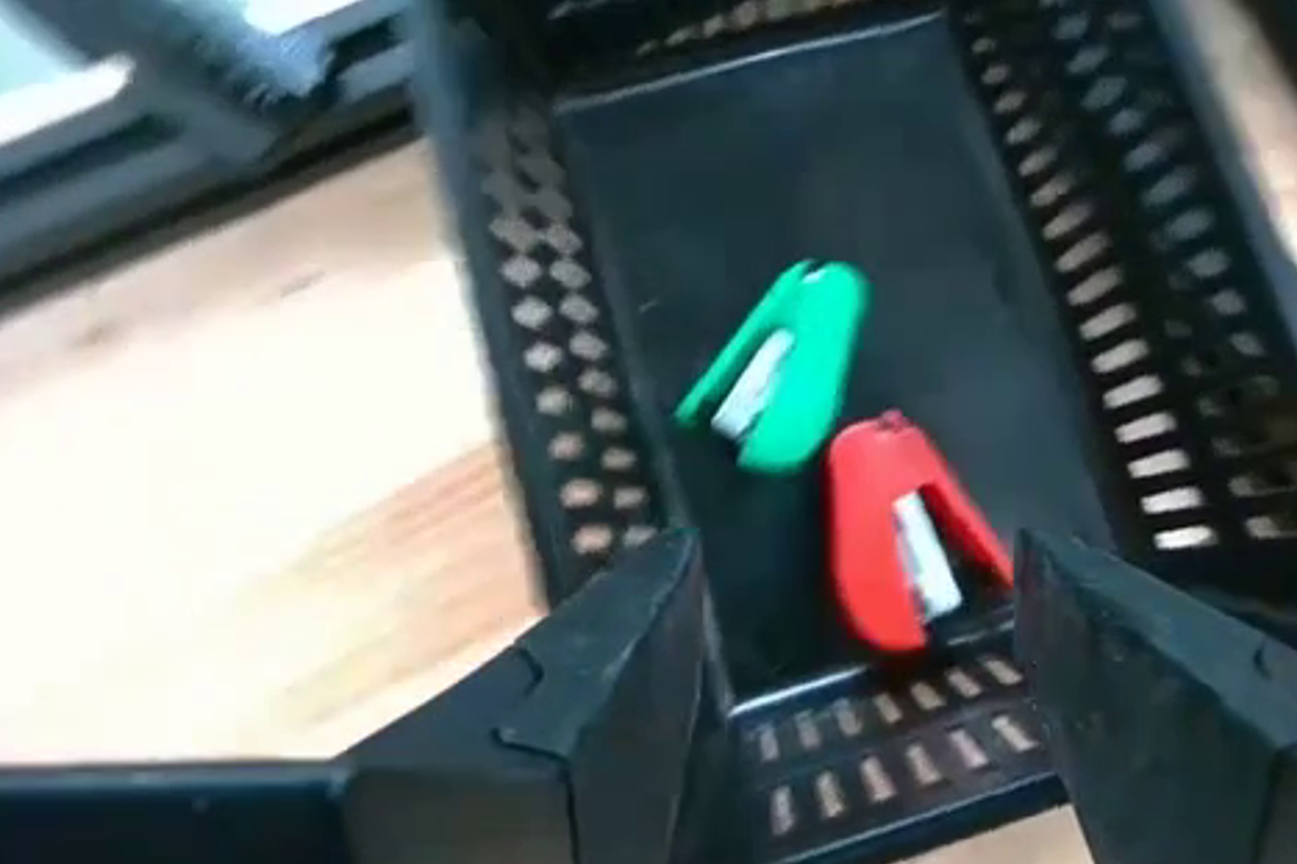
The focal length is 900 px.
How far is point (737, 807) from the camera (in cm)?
13.2
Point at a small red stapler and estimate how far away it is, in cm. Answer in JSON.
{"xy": [895, 487], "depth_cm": 15.9}
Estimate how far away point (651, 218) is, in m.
0.178
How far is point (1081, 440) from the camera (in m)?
0.175
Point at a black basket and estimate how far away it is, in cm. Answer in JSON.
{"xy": [754, 87], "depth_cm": 18.5}
